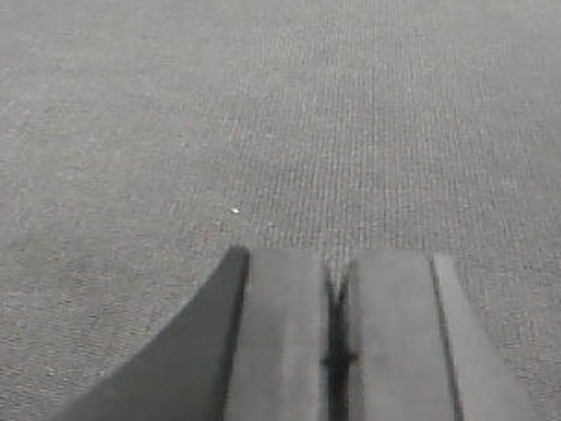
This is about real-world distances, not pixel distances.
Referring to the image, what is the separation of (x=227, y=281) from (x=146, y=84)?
1.127 ft

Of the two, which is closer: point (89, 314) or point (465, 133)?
point (89, 314)

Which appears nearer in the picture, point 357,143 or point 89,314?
point 89,314

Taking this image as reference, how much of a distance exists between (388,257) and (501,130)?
1.065 ft

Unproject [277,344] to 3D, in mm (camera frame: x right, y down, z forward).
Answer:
(0, 14, 96)

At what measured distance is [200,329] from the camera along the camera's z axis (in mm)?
98

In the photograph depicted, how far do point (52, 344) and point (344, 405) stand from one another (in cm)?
21.4

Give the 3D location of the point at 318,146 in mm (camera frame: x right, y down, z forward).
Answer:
(16, -28, 395)

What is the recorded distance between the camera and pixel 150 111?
418 mm

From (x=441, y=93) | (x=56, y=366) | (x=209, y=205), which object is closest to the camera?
(x=56, y=366)

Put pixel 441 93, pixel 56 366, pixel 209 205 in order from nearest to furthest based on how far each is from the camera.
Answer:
pixel 56 366
pixel 209 205
pixel 441 93

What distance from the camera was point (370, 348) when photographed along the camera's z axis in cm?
9.5

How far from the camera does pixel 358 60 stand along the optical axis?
478mm

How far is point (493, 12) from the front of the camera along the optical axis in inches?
21.46

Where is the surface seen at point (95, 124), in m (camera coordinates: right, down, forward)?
(-0.082, -0.038, 0.406)

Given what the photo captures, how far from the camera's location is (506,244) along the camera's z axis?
0.34 m

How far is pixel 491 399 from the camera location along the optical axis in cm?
8.9

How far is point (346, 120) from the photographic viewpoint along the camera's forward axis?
418mm

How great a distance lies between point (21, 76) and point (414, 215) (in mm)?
208

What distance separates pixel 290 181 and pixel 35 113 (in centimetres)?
12.6

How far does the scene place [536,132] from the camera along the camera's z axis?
0.42m

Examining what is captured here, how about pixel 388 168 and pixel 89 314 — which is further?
pixel 388 168

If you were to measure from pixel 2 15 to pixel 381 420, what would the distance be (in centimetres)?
46.7
